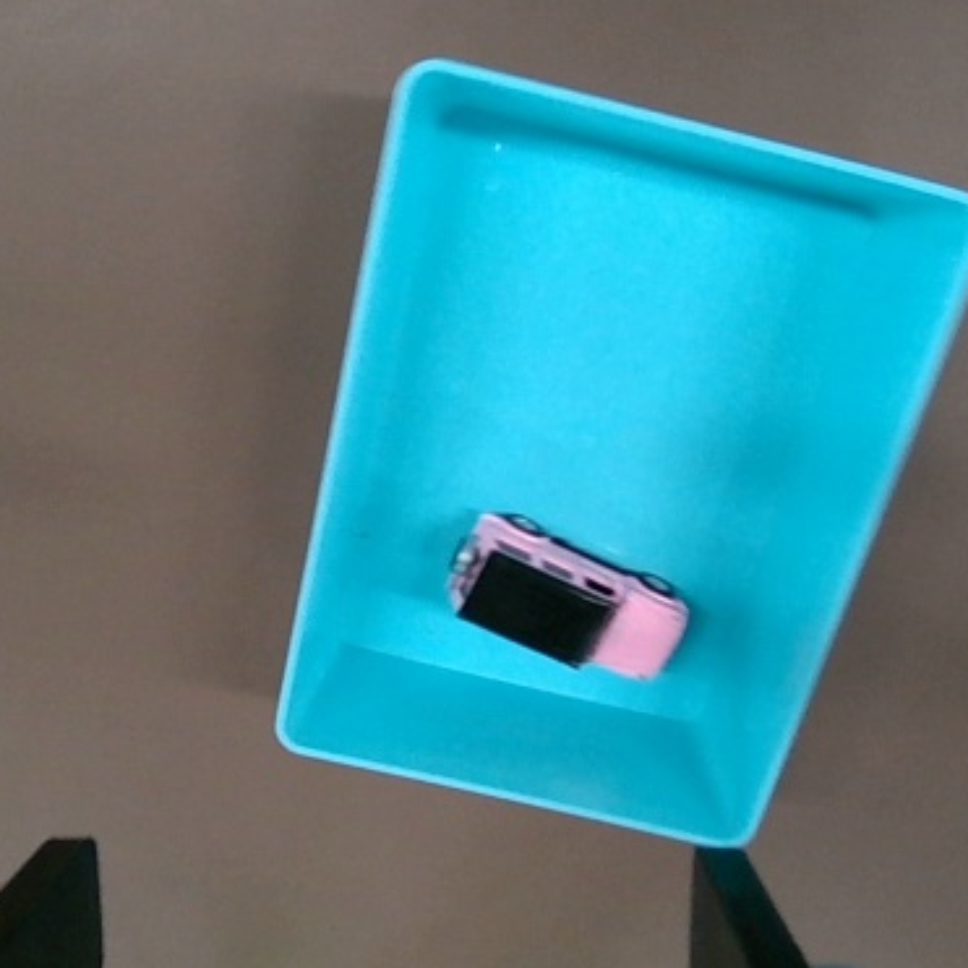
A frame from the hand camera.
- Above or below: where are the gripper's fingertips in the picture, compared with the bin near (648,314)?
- Below
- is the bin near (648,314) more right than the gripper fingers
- Yep
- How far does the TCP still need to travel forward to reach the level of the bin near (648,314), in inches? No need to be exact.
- 14 inches
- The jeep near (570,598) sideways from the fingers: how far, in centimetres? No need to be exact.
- Right: 6 centimetres
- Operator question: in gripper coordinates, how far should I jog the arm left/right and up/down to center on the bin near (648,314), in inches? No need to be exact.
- Right: 4 inches / up: 4 inches
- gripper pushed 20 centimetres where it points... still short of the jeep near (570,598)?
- Yep
